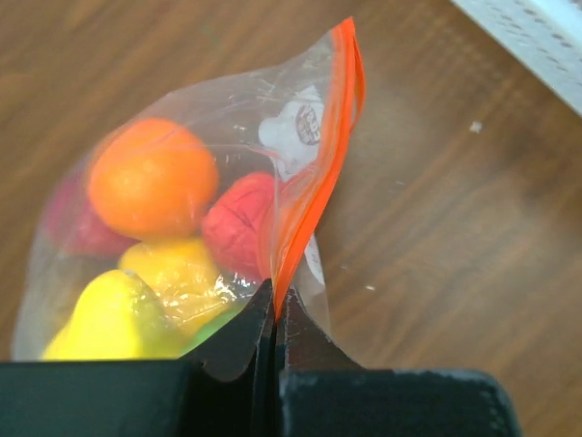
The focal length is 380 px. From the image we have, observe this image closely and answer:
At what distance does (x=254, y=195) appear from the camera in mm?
244

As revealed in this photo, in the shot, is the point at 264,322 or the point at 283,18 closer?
the point at 264,322

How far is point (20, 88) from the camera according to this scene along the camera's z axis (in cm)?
33.9

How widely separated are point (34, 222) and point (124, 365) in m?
0.363

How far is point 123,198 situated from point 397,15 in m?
0.253

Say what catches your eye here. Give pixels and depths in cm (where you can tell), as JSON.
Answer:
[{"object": "glossy plastic fake food", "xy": [152, 176], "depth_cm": 23.1}, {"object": "clear crinkly plastic zip-top bag", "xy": [213, 190]}]

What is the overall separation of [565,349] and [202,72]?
363 mm

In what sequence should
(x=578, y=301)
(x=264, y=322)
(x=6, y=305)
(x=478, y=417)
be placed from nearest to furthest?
(x=478, y=417)
(x=264, y=322)
(x=578, y=301)
(x=6, y=305)

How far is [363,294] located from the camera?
11.64 inches

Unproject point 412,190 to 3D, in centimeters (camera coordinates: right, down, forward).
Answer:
(9.6, -2.2, 29.6)

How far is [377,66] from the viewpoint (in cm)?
30.4

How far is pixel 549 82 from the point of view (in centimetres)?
28.3

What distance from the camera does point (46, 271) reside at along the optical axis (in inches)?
12.56

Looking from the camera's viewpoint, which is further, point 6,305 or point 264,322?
point 6,305

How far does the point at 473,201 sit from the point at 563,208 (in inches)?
2.67

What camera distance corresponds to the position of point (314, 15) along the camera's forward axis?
312mm

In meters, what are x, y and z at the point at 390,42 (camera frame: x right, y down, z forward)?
(0.081, -0.143, 0.304)

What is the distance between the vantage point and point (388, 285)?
0.294m
